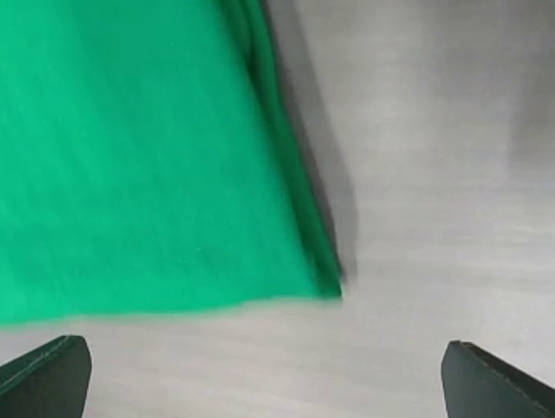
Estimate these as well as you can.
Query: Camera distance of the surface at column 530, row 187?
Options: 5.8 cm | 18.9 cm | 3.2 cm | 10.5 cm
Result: 18.9 cm
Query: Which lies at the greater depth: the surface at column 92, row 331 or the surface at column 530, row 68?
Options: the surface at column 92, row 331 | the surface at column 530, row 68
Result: the surface at column 92, row 331
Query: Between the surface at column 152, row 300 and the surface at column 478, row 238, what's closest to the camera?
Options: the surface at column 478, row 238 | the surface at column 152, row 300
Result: the surface at column 478, row 238
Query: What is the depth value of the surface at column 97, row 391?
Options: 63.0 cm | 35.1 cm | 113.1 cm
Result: 35.1 cm
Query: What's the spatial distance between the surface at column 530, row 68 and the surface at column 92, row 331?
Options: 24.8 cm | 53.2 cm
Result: 24.8 cm
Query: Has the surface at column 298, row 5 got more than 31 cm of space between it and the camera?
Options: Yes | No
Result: No
